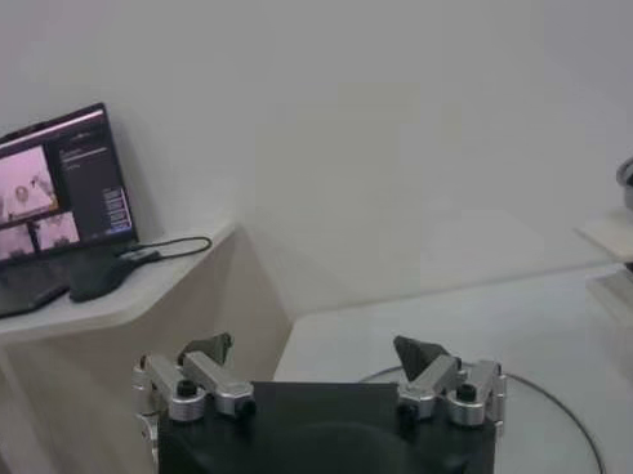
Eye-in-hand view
Depth to the laptop at (45, 195), please. (in centimeters) A rough figure will do. Just the number. Answer: 78
Depth to point (295, 271), please. (in centimeters) A rough figure will do. Just the number. Answer: 77
Looking at this photo, would you say point (85, 350) is nearer to the camera than point (442, 26)? Answer: no
Quick one: depth of point (181, 28)? (in centimeters) A rough figure will do. Just the number. Answer: 69
Is the distance from the camera to point (85, 410) smaller than the distance from the camera to point (359, 121)? Answer: no
Along the viewing direction, how far away is point (413, 95)? (in centimeters) A rough figure will do. Just the number. Answer: 66
